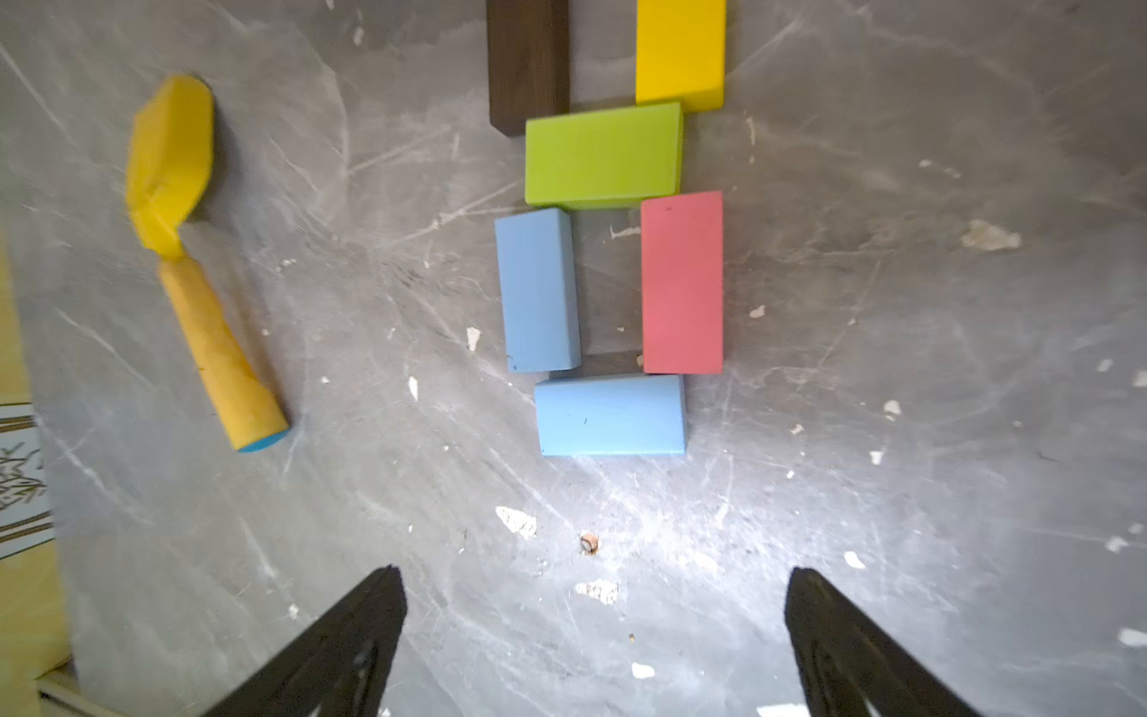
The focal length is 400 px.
**Can you measure the red block located at (683, 227) to the yellow toy scoop located at (169, 162) (millimeters)?**
Straight line: 253 millimeters.

**Which of the yellow toy scoop located at (169, 162) and the red block located at (683, 227) is at the greater distance from the camera?**
The more distant is the yellow toy scoop.

**Quick question, how long is the light blue block located at (607, 414) (millimeters)?**
Probably 58 millimeters.

**With the gripper opened to 10 millimeters, will the red block located at (683, 227) fit between the fingers? Return a boolean.**
False

